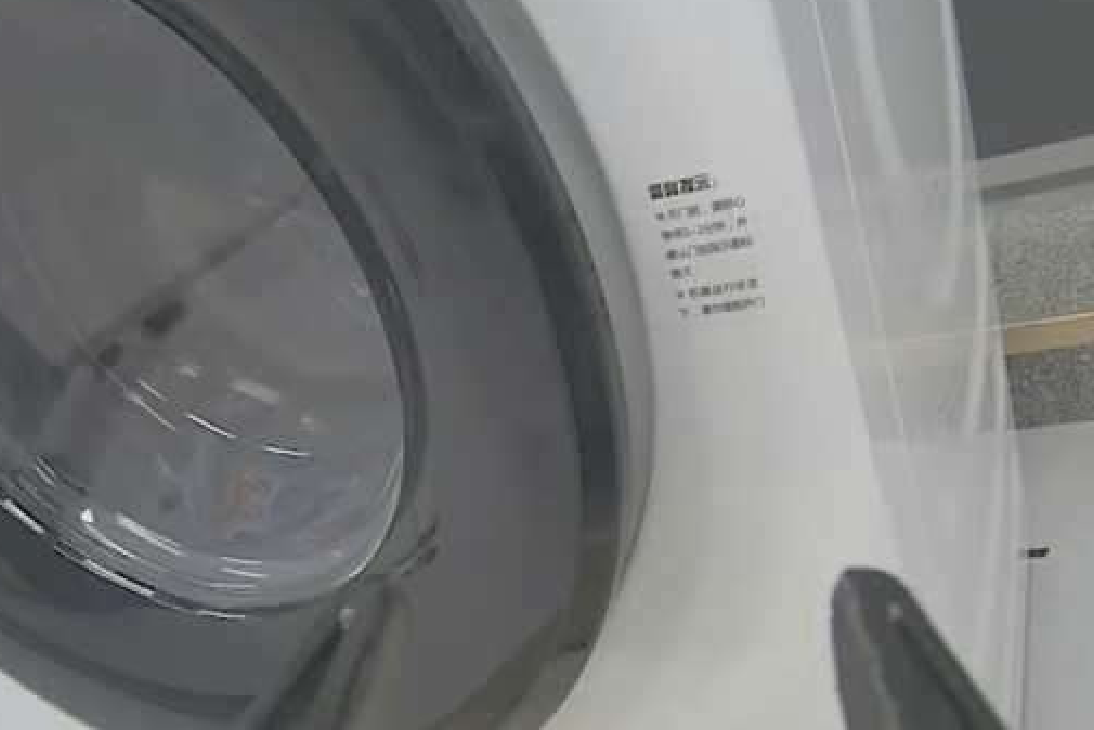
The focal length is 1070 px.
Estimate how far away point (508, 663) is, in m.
0.425
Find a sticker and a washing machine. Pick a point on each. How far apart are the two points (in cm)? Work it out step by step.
Sticker: at (698, 217), depth ~ 34.6 cm
Washing machine: at (274, 70), depth ~ 34.7 cm
Difference in the image plane ~ 14.7 cm
Depth difference = 34.7 - 34.6 = 0.1 cm
Distance = sqrt(difference in the image plane**2 + depth difference**2) = sqrt(14.7**2 + 0.1**2) = 14.7 cm
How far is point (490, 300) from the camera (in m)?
0.348
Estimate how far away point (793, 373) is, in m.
0.366
